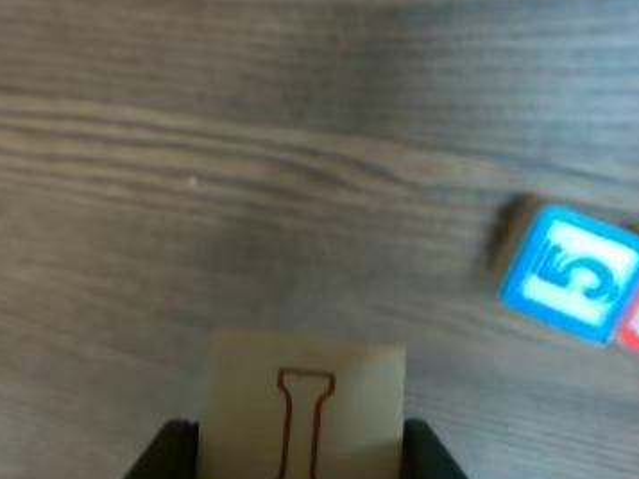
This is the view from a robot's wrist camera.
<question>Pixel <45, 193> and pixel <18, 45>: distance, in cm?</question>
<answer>6 cm.</answer>
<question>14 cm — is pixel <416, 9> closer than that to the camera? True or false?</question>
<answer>False.</answer>
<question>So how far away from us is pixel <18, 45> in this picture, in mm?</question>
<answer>207 mm.</answer>
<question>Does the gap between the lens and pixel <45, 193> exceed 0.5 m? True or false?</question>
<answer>False.</answer>
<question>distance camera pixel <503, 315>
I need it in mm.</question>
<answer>192 mm.</answer>
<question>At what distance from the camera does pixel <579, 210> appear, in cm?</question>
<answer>18 cm.</answer>
